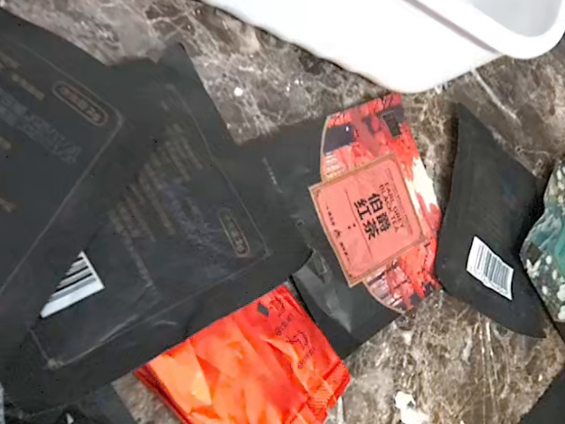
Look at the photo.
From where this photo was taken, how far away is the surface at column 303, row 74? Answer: Roughly 24cm from the viewpoint.
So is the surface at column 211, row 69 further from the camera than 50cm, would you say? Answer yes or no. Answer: no
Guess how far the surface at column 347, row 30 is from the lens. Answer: It's roughly 22cm from the lens.
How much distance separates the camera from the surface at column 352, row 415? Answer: It's roughly 21cm from the lens.
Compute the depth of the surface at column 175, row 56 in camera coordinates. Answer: 20cm from the camera.
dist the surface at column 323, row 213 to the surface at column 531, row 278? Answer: Looks like 13cm.
